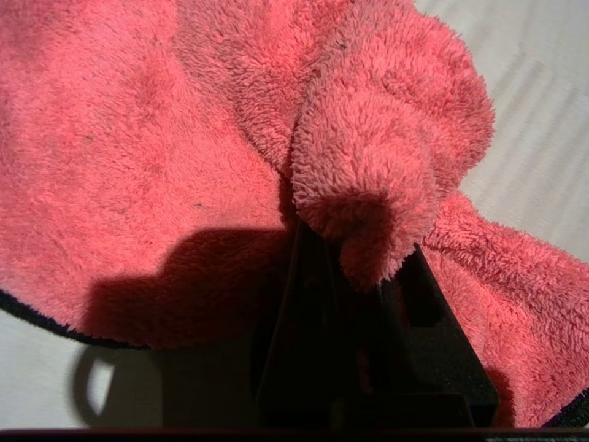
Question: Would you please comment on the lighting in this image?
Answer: Strong light brightens parts of the scene and casts dark, distinct shadows.

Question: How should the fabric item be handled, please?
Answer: Grip it firmly by a bunched fold and lift it slowly, as it is soft and flexible.

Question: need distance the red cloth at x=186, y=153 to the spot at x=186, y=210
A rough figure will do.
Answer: 2cm

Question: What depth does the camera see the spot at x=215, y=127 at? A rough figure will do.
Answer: 13cm

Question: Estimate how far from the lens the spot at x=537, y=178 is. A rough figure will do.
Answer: 14cm

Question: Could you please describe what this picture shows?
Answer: A fluffy pinkish-red cloth with a dark edge lies on a pale surface, with part of it bunched up at the black jaws of a gripper.

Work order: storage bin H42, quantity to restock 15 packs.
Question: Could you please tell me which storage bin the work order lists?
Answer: Bin H42

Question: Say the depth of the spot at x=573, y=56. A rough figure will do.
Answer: 15cm

